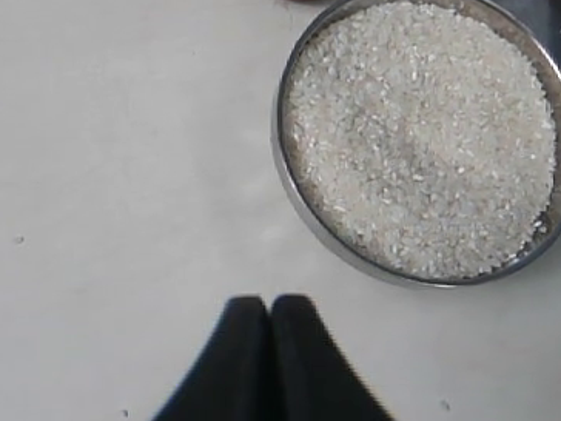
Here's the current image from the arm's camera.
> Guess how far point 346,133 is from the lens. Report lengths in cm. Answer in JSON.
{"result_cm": 32.2}
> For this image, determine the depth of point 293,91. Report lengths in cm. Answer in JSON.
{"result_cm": 32.0}
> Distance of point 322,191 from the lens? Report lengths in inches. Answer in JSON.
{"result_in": 12.4}
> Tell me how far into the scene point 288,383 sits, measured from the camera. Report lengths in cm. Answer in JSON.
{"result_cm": 9.1}
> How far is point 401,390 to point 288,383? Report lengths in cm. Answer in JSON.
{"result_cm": 28.3}
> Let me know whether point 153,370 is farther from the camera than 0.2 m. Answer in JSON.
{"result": true}
